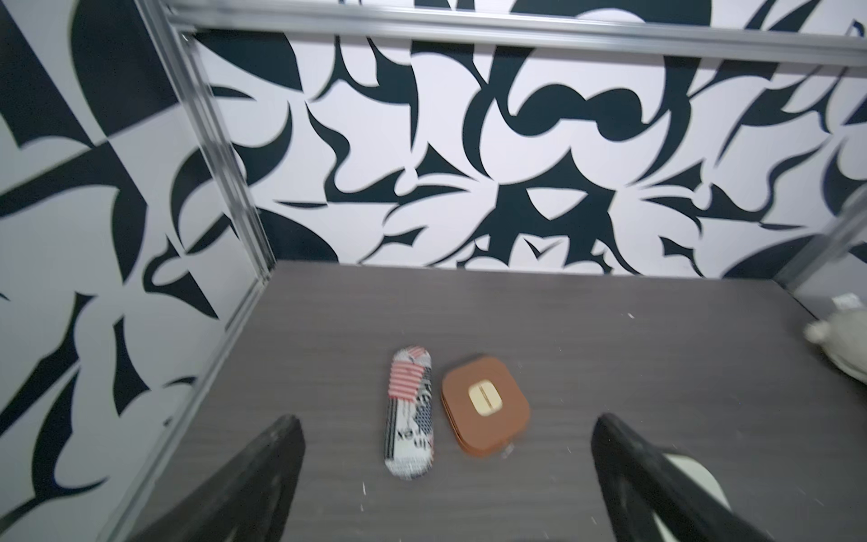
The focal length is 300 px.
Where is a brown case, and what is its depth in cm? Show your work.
Location: (486, 406)
Edges: (450, 422), (518, 388)
Span in pixels = √((518 - 450)² + (422 - 388)²) = 76 px
Physical span ≈ 11.0 cm
Depth = focal length · physical span / span in pixels = 300 · 11.0 / 76 = 43.4 cm
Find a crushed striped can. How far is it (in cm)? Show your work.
Location: (409, 412)
Edges: (387, 413), (431, 413)
Span in pixels = 431 - 387 = 44 px
Physical span ≈ 5.9 cm
Depth = focal length · physical span / span in pixels = 300 · 5.9 / 44 = 40.2 cm
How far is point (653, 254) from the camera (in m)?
0.683
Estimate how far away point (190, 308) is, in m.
0.495
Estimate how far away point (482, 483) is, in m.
0.376
